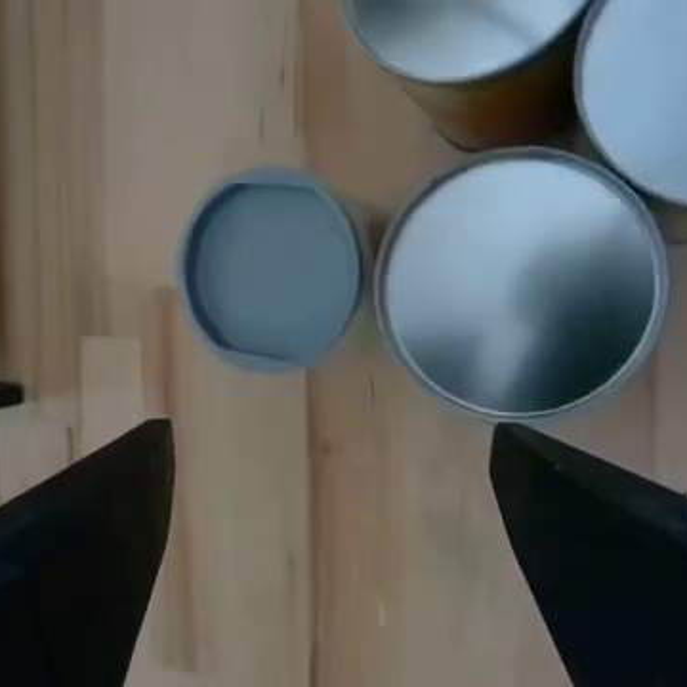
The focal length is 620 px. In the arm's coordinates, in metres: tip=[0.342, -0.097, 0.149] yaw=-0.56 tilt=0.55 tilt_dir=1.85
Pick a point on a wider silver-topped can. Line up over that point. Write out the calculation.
Wider silver-topped can: pixel (521, 287)
Going straight down, the gripper lands at: (477, 397)
Error right in the picture: about 0.025 m
Error up in the picture: about 0.036 m
Picture right, in the arm's axes = (cos(yaw), sin(yaw)) = (cos(-0.56), sin(-0.56)) = (0.847, -0.531)
Picture up, in the arm's axes = (-sin(yaw), cos(yaw)) = (0.531, 0.847)
Move = error right * picture right + error up * picture up = 0.025 * (0.847, -0.531) + 0.036 * (0.531, 0.847) = (0.040, 0.017) m
New position = tip + move = (0.342, -0.097) + (0.040, 0.017) = (0.382, -0.080) m
Distance to move = sqrt(0.040^2 + 0.017^2) = 0.043 m
Lined up before the move (within 0.02 m)? 0.043 >= 0.02, so no
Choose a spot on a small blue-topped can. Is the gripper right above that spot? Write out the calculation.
Small blue-topped can: pixel (273, 271)
Going straight down, the gripper lands at: (477, 397)
Error right in the picture: about -0.053 m
Error up in the picture: about 0.046 m
Picture right, in the arm's axes = (cos(yaw), sin(yaw)) = (cos(-0.56), sin(-0.56)) = (0.847, -0.531)
Picture up, in the arm's axes = (-sin(yaw), cos(yaw)) = (0.531, 0.847)
Move = error right * picture right + error up * picture up = -0.053 * (0.847, -0.531) + 0.046 * (0.531, 0.847) = (-0.020, 0.067) m
New position = tip + move = (0.342, -0.097) + (-0.020, 0.067) = (0.322, -0.030) m
Distance to move = sqrt((-0.020)^2 + 0.067^2) = 0.070 m
Lined up (within 0.02 m)? 0.070 >= 0.02, so no
